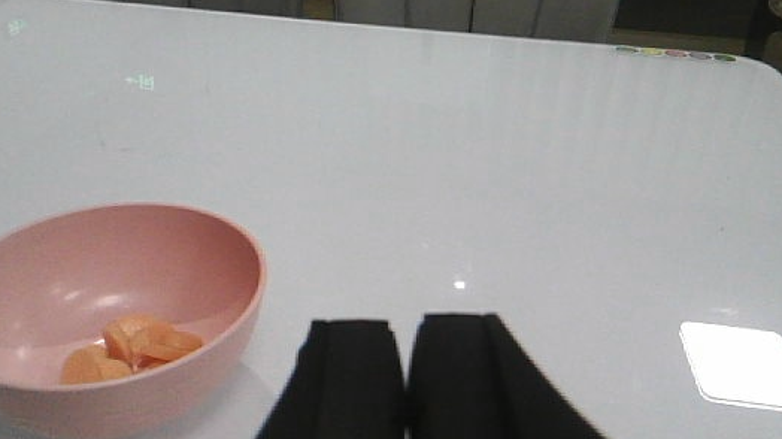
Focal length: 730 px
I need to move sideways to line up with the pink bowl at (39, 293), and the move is 168mm left.
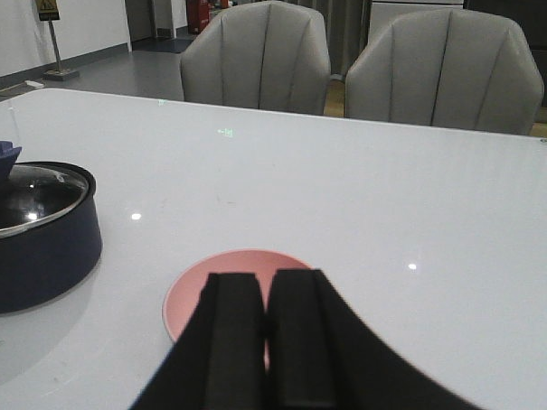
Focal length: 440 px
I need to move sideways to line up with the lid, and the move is 215mm left.
